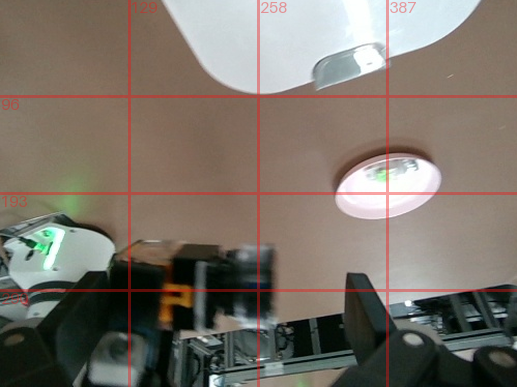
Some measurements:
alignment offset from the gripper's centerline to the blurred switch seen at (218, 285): Left: 0.3 centimeters, up: 0.5 centimeters
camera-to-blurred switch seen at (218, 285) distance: 16.1 centimeters
